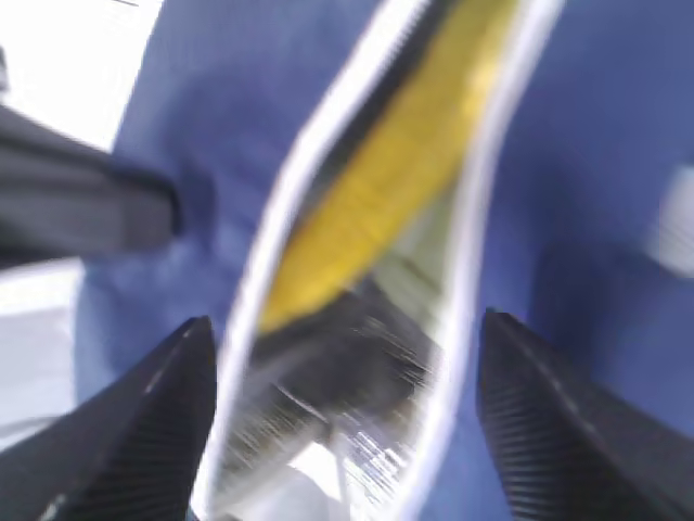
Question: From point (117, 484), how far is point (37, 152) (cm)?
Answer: I'd say 10.5 cm.

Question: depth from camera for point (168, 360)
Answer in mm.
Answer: It's 95 mm away.

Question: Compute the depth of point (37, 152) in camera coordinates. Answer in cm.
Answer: About 14.3 cm from the camera.

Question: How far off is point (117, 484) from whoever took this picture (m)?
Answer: Maybe 0.071 m.

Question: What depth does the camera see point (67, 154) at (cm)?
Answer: Looks like 14.8 cm.

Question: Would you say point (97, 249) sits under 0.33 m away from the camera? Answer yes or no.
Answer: yes

